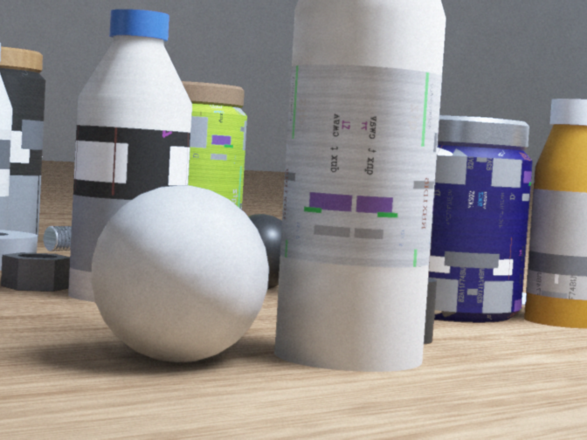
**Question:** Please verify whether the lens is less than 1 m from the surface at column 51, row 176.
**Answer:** No

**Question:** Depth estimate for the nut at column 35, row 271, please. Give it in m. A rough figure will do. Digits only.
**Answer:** 0.58

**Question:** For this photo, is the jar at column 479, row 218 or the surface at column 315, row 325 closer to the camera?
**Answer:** surface at column 315, row 325

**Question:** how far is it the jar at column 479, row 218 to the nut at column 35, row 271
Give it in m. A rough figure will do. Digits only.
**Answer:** 0.23

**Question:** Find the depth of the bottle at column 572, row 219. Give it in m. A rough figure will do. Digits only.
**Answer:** 0.56

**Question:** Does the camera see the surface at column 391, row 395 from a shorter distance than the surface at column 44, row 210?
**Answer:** Yes

